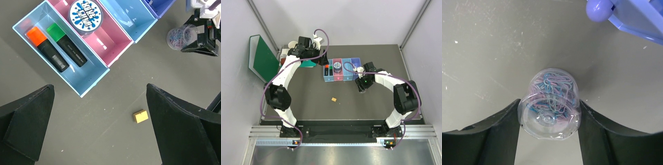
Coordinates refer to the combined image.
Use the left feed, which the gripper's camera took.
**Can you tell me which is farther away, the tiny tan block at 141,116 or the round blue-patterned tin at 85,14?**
the tiny tan block

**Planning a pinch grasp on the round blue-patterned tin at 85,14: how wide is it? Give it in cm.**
6.2 centimetres

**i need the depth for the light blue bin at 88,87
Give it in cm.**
29.1 centimetres

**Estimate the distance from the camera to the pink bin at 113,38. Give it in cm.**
36.6 centimetres

